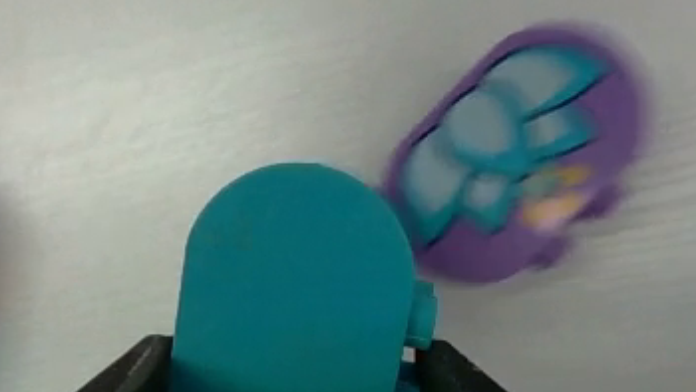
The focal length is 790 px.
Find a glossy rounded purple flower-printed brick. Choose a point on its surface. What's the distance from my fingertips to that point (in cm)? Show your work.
Where the fingertips would meet: pixel (293, 357), depth ≈ 14.9 cm
Glossy rounded purple flower-printed brick: pixel (523, 152), depth ≈ 16.6 cm
Forward = object depth - fingertip depth = 16.6 - 14.9 = 1.7 cm
Right of the fingertips ≈ 4.9 cm
Down from the fingertips ≈ -4.1 cm
Straight-line distance = sqrt(forward^2 + right^2 + down^2) = sqrt(1.7^2 + 4.9^2 + (-4.1)^2) = 6.6 cm
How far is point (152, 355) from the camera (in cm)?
13.4
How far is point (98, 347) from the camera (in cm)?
21.6
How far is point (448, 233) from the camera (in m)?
0.169
